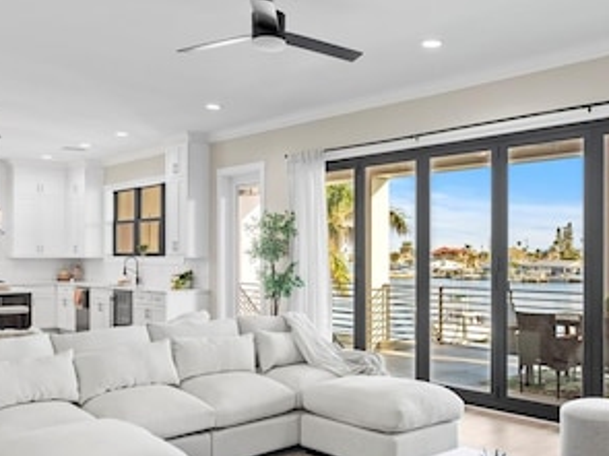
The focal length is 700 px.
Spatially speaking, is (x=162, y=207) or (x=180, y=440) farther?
(x=162, y=207)

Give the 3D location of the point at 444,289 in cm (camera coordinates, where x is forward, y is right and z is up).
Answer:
(613, 126, -55)

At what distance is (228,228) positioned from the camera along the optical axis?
8.81 meters

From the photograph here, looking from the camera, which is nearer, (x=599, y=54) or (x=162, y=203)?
(x=599, y=54)

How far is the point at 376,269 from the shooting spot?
22.3 ft

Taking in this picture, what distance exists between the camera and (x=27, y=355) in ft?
13.7

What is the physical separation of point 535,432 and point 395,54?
3.00 m

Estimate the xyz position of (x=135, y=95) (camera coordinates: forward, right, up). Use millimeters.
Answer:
(6889, -1568, 1237)

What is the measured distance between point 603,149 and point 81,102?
4.92m

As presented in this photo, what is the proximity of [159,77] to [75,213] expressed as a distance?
20.0 feet

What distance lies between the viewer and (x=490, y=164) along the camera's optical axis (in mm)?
5762

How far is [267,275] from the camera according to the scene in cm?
750

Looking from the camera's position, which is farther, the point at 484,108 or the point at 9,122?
the point at 9,122

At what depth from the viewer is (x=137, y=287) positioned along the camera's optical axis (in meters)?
9.68

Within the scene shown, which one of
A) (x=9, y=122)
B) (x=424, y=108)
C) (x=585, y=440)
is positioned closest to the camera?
(x=585, y=440)

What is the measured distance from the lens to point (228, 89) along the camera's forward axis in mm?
6584

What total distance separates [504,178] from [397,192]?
1.25 metres

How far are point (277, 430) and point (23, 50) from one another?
331cm

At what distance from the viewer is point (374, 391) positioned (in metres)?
4.18

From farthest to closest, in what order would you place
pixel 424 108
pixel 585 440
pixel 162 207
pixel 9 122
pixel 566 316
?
pixel 162 207 → pixel 9 122 → pixel 424 108 → pixel 566 316 → pixel 585 440

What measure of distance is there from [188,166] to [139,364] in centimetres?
459

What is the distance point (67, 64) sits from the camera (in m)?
5.80

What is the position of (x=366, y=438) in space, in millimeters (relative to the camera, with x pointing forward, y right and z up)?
(4078, 372, -1246)
